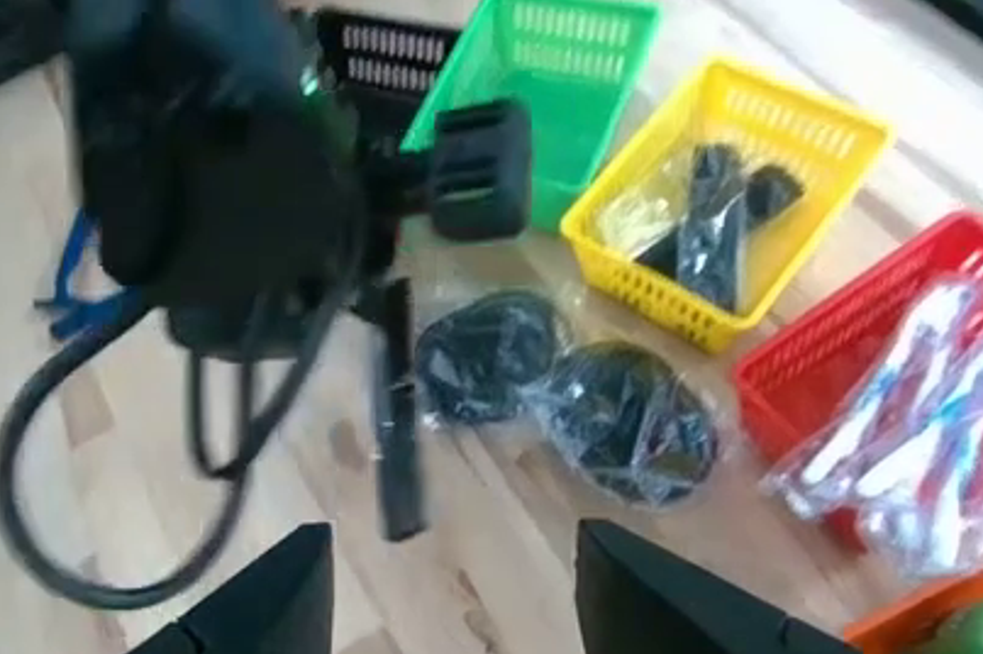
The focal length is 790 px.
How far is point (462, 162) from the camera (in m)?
0.281
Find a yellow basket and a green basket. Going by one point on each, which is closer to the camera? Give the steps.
Yellow basket: pixel (796, 130), depth ≈ 44.9 cm
Green basket: pixel (552, 47), depth ≈ 52.6 cm
Comparison: 44.9 < 52.6
Answer: yellow basket
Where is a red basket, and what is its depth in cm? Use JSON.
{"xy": [796, 377], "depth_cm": 41.9}
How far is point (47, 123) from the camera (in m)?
0.615
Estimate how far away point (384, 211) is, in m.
0.298
